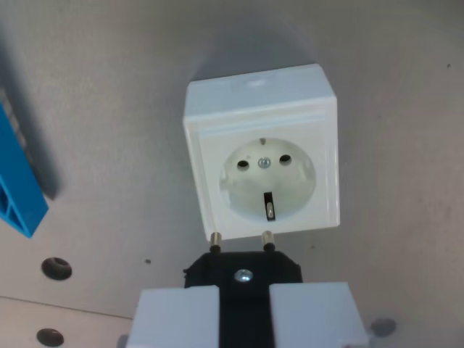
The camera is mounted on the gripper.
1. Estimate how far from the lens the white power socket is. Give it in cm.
around 19.0 centimetres
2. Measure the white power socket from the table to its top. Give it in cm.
around 5.1 centimetres
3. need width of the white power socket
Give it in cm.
around 5.9 centimetres
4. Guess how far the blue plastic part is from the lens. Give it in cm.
around 21.3 centimetres
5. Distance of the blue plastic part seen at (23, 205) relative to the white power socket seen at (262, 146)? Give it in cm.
around 11.9 centimetres
